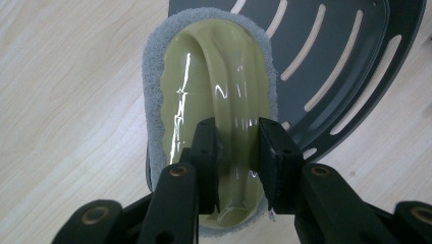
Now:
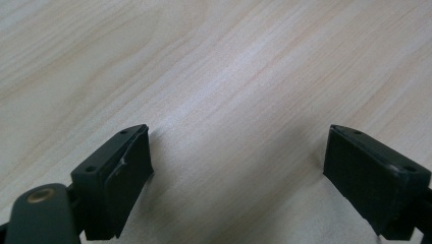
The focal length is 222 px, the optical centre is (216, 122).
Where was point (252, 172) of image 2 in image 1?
out of view
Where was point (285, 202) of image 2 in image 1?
out of view
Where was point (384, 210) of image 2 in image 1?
on the gripper
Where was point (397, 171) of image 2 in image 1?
on the gripper
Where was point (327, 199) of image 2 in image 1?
out of view
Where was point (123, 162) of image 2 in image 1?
on the gripper
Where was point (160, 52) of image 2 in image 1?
out of view
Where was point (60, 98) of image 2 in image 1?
out of view
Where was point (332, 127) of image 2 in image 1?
on the gripper
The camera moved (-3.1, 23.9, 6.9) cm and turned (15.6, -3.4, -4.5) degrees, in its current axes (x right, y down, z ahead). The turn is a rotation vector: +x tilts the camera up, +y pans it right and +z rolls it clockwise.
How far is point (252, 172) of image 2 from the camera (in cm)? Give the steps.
Same point in image 1: out of view, so can't triangulate
Depth ~ 10.3 cm
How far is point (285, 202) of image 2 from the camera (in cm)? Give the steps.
Same point in image 1: out of view, so can't triangulate
Depth ~ 10.1 cm
